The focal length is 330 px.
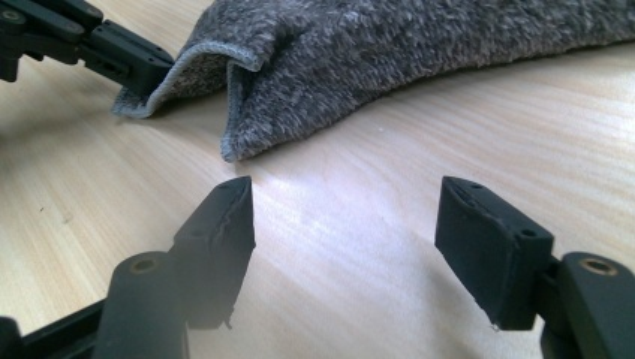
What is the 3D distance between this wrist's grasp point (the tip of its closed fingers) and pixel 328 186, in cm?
3.2

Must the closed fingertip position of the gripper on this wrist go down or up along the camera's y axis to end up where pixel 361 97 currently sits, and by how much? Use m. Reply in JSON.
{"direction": "up", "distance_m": 0.047}

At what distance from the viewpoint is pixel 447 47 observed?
152mm

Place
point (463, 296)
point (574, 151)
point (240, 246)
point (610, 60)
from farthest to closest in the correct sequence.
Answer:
point (610, 60) → point (574, 151) → point (463, 296) → point (240, 246)

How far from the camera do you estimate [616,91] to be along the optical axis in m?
0.143

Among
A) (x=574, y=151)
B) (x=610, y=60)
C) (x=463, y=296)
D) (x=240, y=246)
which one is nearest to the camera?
(x=240, y=246)

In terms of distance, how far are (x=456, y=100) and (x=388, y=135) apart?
38mm

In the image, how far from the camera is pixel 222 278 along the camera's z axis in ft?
0.238

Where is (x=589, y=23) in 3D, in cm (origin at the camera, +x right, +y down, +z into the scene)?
(12.7, -7.3, 15.1)

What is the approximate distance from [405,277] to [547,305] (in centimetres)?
5.6

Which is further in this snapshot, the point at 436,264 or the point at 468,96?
the point at 468,96

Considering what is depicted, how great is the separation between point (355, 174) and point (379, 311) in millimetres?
58

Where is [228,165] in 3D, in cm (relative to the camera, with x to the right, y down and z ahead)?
(-4.4, -0.7, 16.1)

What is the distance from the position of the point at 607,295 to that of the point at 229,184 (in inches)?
3.36

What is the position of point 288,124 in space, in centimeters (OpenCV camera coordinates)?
(-1.4, -2.6, 15.5)

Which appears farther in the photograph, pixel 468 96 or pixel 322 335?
pixel 468 96

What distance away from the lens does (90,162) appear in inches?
7.11

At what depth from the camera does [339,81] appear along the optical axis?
0.513 ft

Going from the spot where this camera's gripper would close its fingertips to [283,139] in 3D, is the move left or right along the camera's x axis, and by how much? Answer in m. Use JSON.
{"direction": "left", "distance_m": 0.025}

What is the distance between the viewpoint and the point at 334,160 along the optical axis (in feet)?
0.495

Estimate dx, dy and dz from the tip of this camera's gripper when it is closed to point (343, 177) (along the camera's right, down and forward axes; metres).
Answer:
(0.003, -0.007, 0.033)

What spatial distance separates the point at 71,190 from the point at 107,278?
0.063 meters

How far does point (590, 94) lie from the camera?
0.145m

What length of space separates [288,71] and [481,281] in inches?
4.67

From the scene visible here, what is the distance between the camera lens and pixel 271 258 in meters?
0.131

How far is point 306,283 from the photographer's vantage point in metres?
0.123

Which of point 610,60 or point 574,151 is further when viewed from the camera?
point 610,60
